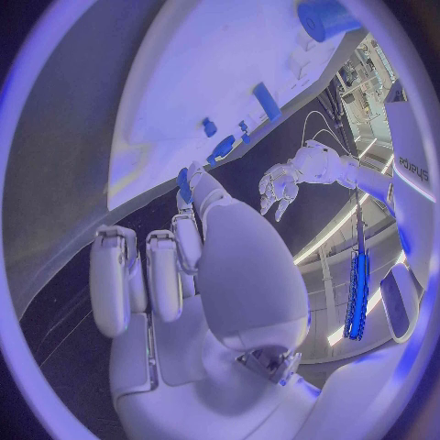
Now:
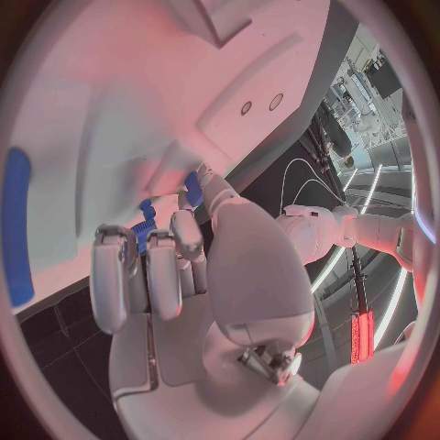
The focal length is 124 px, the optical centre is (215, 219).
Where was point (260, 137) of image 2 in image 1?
[294, 96]
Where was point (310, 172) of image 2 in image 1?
[324, 124]
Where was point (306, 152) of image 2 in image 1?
[323, 108]
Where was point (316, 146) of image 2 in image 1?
[333, 104]
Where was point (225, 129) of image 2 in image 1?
[284, 93]
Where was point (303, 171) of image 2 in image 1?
[320, 122]
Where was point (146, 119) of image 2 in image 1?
[269, 86]
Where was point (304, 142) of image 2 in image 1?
[322, 99]
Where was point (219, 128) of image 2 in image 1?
[283, 92]
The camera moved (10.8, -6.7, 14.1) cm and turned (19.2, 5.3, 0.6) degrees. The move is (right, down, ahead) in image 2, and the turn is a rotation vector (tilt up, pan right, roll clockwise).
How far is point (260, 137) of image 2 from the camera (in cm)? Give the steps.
In image 1: (294, 96)
Lens distortion: too large to triangulate
Estimated depth ≈ 18.0 cm
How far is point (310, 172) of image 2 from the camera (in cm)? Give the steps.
In image 1: (324, 124)
Lens distortion: too large to triangulate
Estimated depth ≈ 55.9 cm
